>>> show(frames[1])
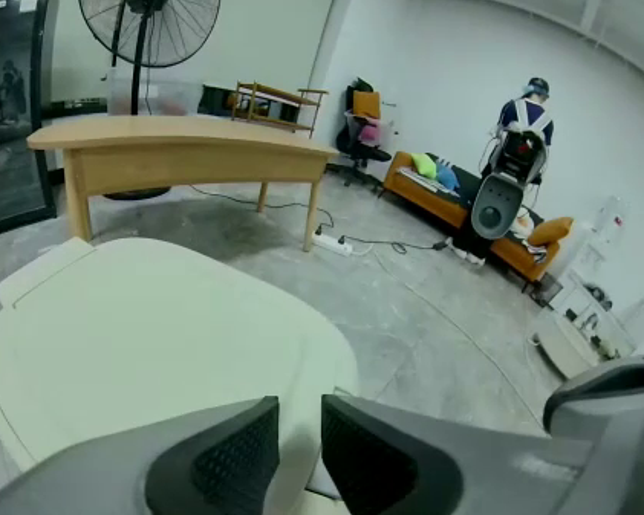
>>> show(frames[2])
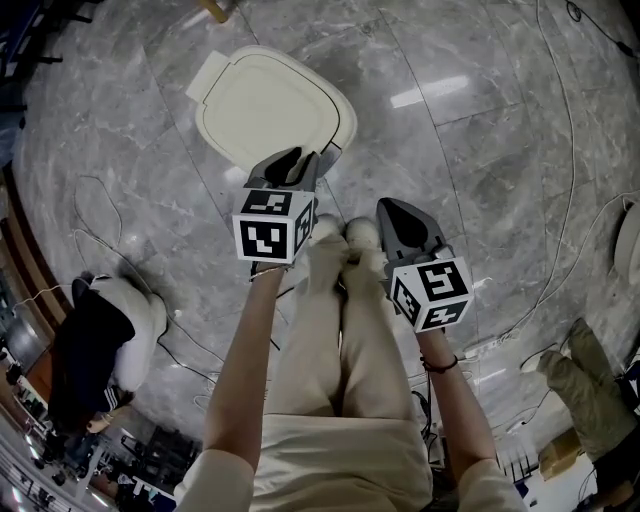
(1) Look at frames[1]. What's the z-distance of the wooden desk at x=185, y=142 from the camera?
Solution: 0.43 m
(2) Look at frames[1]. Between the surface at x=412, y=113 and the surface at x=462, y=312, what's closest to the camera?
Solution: The surface at x=462, y=312
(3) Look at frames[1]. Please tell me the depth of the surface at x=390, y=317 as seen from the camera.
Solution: 0.87 m
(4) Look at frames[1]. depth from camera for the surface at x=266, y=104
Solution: 2.31 m
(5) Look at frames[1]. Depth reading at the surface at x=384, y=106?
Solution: 2.51 m
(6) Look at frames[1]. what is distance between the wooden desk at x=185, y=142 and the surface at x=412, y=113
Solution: 2.88 m
